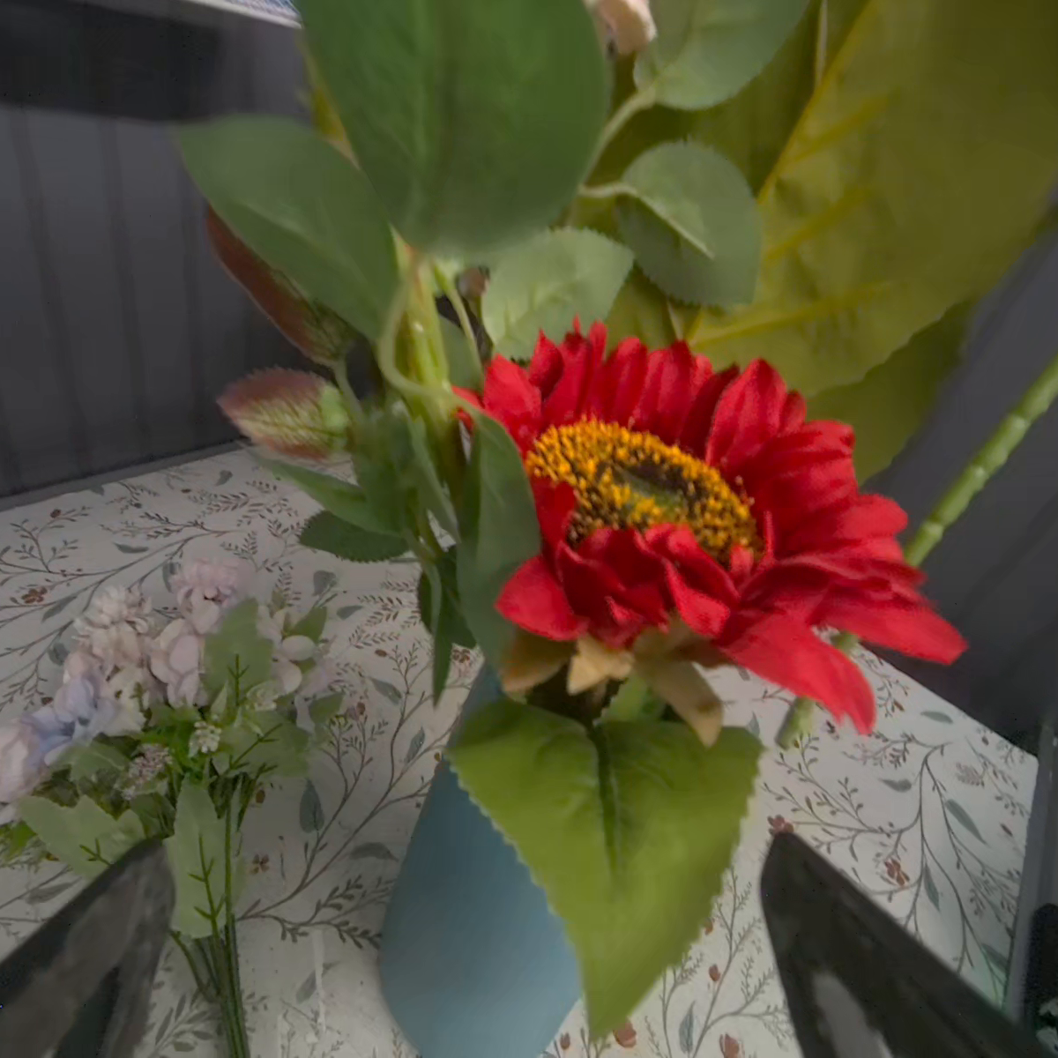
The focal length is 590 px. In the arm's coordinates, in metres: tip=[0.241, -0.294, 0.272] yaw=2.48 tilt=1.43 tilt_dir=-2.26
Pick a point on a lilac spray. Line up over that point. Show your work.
Lilac spray: pixel (149, 696)
Spot straight below the gripper: below the picture
Error right in the picture ≈ -0.127 m
Error up in the picture ≈ 0.156 m
Picture right, in the arm's axes = (cos(yaw), sin(yaw)) = (cos(2.48), sin(2.48)) = (-0.789, 0.614)
Picture up, in the arm's axes = (-sin(yaw), cos(yaw)) = (-0.614, -0.789)
Move = error right · picture right + error up · picture up = -0.127 · (-0.789, 0.614) + 0.156 · (-0.614, -0.789) = (0.004, -0.201) m
Target = tip + move = (0.241, -0.294) + (0.004, -0.201) = (0.245, -0.495) m
Length of the move = √(0.004² + (-0.201)²) = 0.201 m
Lined up before moving (within 0.02 m)? 0.201 ≥ 0.02, so no
